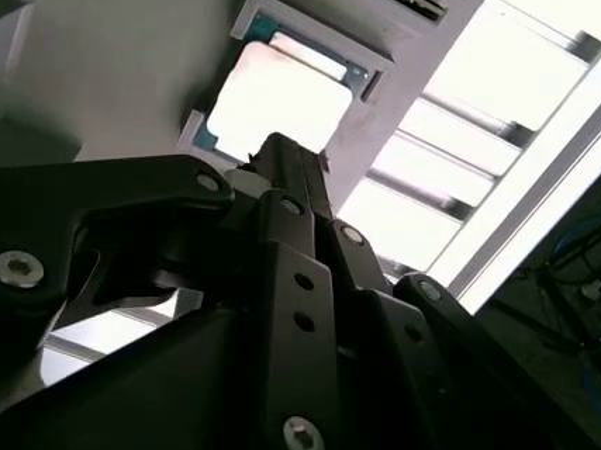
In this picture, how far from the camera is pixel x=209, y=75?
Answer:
205 millimetres
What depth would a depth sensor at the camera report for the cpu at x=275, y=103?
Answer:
197 millimetres
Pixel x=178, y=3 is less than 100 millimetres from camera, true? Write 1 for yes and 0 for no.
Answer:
0
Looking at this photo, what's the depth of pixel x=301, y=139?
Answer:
205 millimetres
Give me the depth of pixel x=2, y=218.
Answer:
79 millimetres
